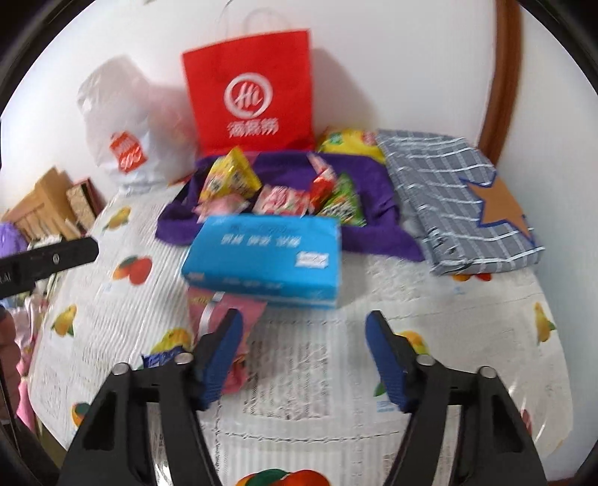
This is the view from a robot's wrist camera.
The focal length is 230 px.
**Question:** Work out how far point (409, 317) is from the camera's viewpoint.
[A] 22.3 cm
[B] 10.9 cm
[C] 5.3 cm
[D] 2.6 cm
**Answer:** [A] 22.3 cm

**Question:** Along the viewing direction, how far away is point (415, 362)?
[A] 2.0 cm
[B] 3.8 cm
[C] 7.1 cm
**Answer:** [C] 7.1 cm

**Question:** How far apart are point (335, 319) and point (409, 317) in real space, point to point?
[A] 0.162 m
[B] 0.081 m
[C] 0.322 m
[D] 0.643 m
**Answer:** [B] 0.081 m

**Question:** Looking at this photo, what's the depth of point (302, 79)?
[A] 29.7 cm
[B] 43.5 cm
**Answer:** [A] 29.7 cm

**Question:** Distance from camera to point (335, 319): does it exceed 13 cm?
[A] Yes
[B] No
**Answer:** [A] Yes

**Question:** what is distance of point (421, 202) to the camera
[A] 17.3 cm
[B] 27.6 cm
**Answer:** [B] 27.6 cm

